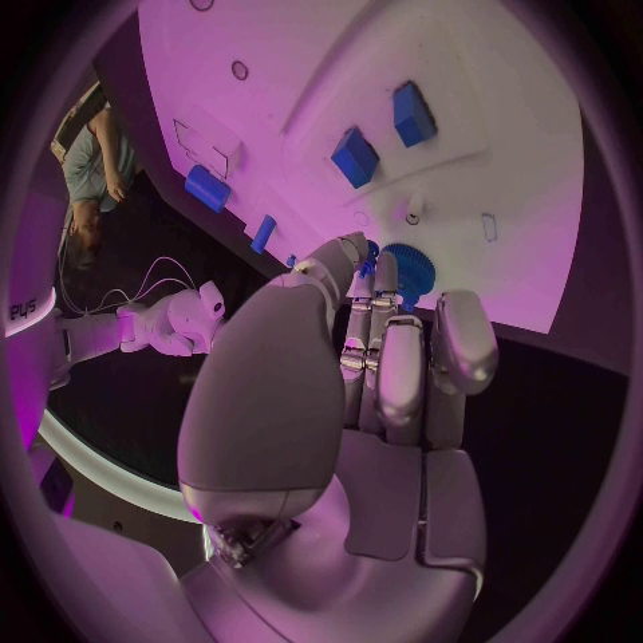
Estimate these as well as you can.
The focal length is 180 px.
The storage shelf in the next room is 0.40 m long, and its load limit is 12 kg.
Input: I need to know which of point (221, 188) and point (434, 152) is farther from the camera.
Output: My answer is point (221, 188).
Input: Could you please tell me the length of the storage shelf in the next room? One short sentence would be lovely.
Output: The storage shelf is 0.40 m long.
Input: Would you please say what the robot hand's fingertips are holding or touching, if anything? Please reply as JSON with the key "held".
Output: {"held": "small blue part"}
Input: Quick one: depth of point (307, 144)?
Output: The depth is 10.2 cm.
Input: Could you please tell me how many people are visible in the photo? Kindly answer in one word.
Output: One
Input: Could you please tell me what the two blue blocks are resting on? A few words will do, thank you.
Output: On the white tabletop
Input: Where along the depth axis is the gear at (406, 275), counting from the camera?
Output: About 15.7 cm from the camera.
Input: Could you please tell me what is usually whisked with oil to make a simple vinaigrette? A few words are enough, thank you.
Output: Vinegar or lemon juice
